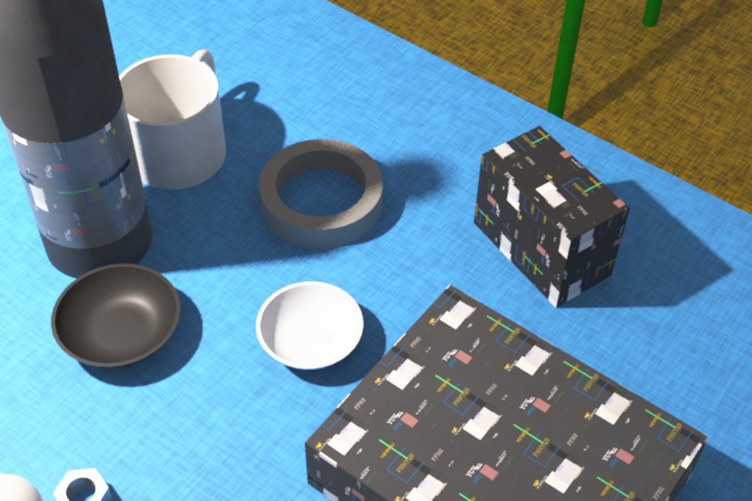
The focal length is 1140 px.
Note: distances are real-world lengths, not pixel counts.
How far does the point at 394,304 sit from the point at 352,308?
0.140 ft

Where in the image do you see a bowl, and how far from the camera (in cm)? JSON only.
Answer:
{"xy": [115, 315], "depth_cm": 88.8}

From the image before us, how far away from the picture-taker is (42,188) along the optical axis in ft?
2.74

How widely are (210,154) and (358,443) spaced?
32.7 cm

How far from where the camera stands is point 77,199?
0.84 metres

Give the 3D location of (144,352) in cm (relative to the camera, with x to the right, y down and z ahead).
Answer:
(-17.5, 7.7, 86.1)

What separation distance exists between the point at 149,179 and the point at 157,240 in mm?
64

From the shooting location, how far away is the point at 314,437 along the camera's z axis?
2.491 ft

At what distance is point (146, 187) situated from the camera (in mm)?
981

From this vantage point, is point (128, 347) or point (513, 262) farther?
point (513, 262)

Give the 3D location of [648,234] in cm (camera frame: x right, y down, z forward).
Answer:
(22.8, -1.3, 95.3)

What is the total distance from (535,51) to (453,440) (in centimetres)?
142.3

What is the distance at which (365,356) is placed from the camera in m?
0.87

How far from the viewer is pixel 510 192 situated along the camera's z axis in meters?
0.88

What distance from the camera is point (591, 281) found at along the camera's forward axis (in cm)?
90.8

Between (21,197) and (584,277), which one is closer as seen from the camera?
(584,277)

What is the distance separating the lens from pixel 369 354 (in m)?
0.87

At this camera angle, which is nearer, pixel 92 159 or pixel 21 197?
pixel 92 159
